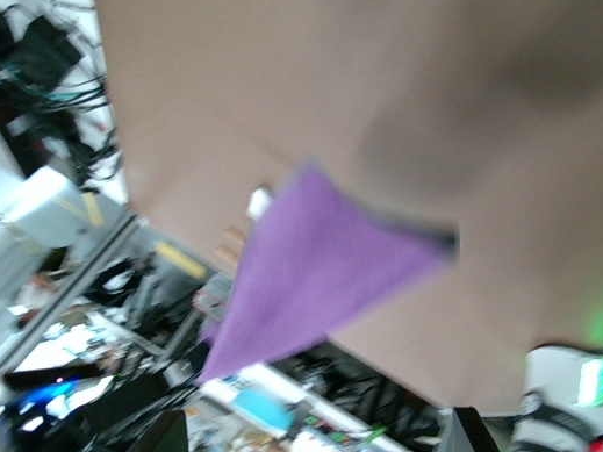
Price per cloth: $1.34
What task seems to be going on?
handling a cloth

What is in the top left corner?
tangled dark cables

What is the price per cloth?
The price per cloth is $1.34.

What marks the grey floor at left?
yellow stripes

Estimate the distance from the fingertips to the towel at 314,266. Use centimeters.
20.4cm.

